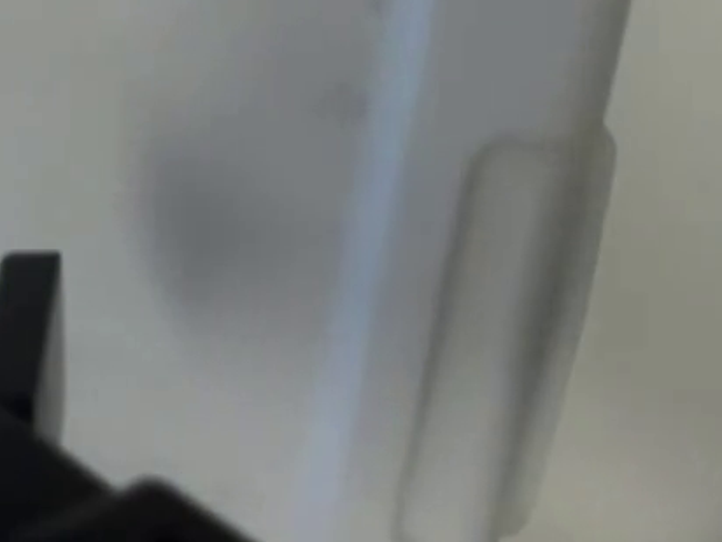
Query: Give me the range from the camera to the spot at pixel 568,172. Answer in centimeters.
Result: Depth: 16 cm.
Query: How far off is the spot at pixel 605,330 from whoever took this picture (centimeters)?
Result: That's 30 cm.
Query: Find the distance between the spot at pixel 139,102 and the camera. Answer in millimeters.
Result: Approximately 164 mm.
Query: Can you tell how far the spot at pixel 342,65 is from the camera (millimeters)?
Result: It's roughly 161 mm from the lens.
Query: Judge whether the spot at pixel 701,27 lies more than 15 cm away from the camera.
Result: Yes
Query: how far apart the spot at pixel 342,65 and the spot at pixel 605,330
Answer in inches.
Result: About 6 in, straight-line.
